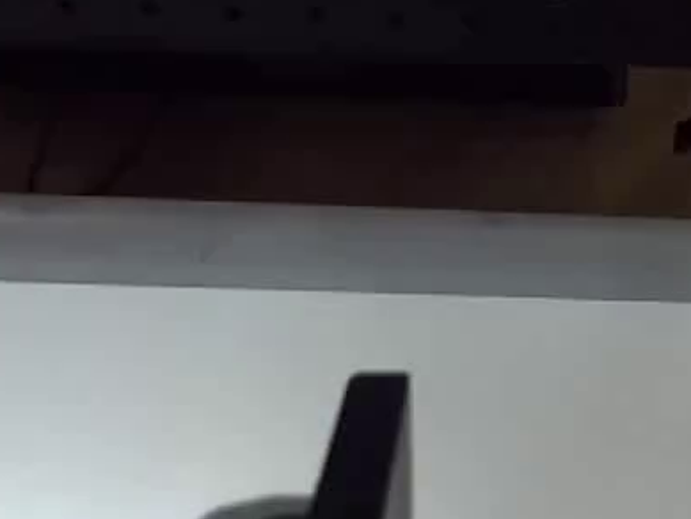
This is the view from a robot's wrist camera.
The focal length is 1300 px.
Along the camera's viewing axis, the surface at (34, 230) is 22 in out.
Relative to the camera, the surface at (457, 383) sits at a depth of 21 in.
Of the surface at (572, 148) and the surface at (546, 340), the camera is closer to the surface at (546, 340).
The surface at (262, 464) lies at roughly 21 in from the camera.
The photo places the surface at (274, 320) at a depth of 21 in.
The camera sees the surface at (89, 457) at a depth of 21 in.
